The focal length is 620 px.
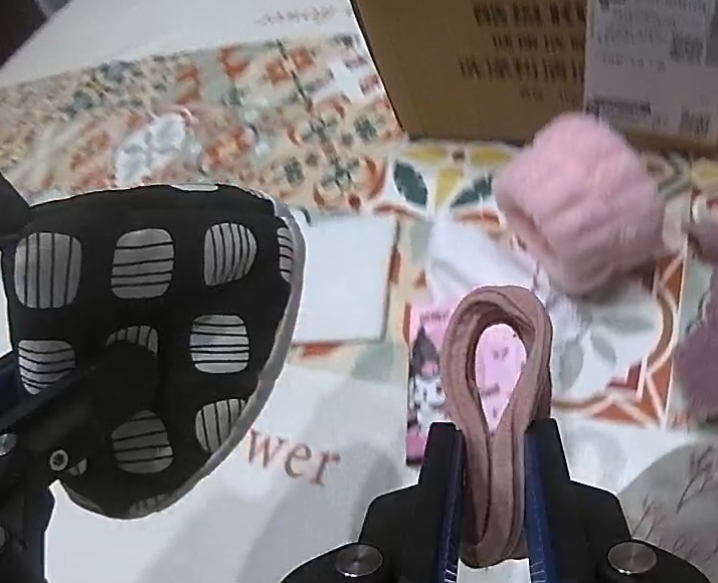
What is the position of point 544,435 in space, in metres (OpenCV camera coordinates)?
(0.034, 0.027, 0.110)

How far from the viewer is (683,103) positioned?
267mm

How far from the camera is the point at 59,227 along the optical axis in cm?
12.4

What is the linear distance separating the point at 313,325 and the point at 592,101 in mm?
184

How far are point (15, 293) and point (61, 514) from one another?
0.240 meters

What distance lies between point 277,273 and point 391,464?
129 millimetres

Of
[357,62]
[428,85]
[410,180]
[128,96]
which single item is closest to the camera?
[428,85]

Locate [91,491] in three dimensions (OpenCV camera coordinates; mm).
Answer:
(-72, 51, 146)

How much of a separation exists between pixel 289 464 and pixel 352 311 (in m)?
0.083

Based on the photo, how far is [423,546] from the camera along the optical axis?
8.4cm

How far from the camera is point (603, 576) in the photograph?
0.070m

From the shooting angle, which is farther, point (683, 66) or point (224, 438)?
point (683, 66)

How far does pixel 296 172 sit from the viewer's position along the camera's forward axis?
1.303 feet

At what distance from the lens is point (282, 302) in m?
0.164

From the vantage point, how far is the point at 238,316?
6.22 inches

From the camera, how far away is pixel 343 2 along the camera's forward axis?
528 mm

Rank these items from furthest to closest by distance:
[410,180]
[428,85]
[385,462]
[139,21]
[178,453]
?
[139,21], [410,180], [428,85], [385,462], [178,453]

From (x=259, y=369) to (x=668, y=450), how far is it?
0.163 metres

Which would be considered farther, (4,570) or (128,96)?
(128,96)

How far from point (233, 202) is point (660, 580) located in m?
0.127

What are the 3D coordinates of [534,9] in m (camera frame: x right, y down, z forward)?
(0.077, -0.132, 0.259)

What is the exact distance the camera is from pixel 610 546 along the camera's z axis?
7.7 centimetres

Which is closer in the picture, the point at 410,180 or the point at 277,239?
the point at 277,239
